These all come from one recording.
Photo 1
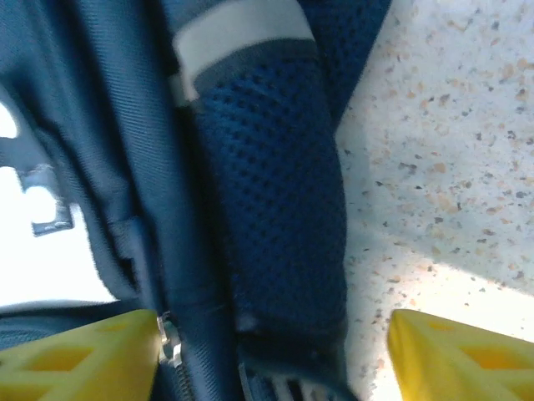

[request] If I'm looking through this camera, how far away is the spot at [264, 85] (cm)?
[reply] Around 8.2 cm.
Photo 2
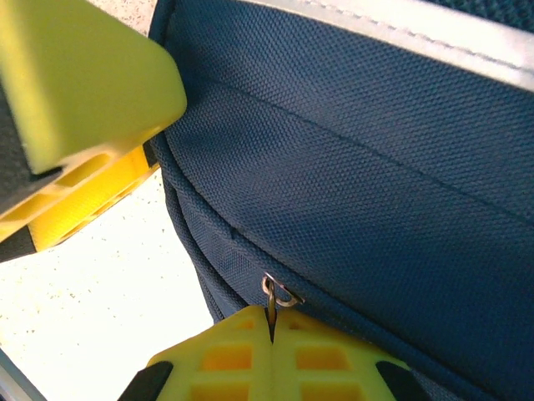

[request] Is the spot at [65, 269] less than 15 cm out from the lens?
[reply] No.
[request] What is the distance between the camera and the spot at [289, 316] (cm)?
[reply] Around 8.3 cm.
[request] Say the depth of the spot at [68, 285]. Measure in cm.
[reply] Around 27.2 cm.
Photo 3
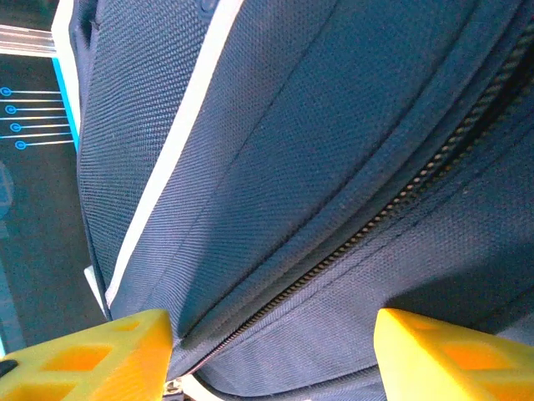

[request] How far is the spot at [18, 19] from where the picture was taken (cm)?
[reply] Around 62.0 cm.
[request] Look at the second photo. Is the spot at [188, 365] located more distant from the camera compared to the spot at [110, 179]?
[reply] No.
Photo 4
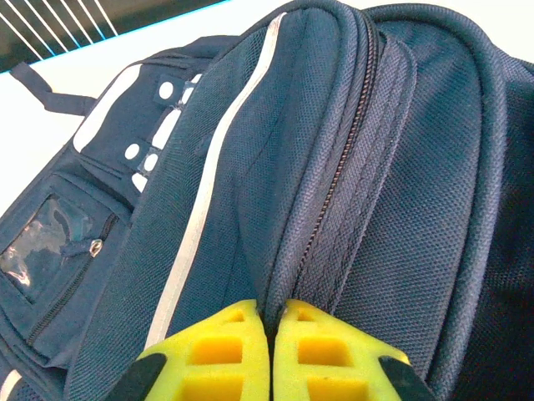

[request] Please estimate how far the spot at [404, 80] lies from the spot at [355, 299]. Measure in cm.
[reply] Around 6.6 cm.
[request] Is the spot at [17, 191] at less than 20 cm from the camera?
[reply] No.
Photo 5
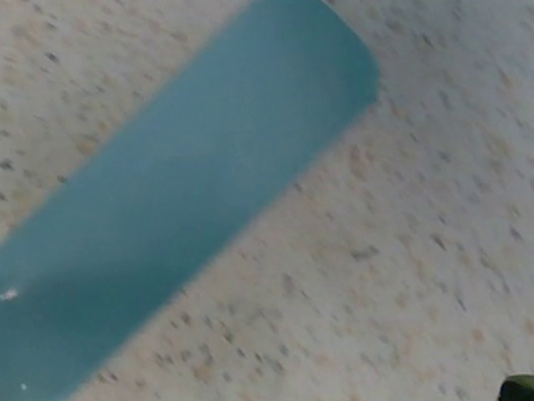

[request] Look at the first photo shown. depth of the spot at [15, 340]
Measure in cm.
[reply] Around 12.1 cm.
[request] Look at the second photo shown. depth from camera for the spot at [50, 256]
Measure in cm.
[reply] Around 27.8 cm.
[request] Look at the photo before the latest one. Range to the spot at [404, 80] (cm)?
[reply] Around 9.7 cm.
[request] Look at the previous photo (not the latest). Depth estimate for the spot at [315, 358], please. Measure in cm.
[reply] Around 7.1 cm.
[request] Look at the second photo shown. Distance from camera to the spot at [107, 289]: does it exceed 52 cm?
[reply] No.
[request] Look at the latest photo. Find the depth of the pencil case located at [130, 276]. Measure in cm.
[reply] Around 17.6 cm.
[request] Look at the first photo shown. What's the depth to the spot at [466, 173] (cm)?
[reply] Around 10.7 cm.
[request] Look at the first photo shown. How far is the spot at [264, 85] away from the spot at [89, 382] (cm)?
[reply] Around 7.4 cm.
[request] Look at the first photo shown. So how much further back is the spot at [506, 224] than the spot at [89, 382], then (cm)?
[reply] Around 4.3 cm.
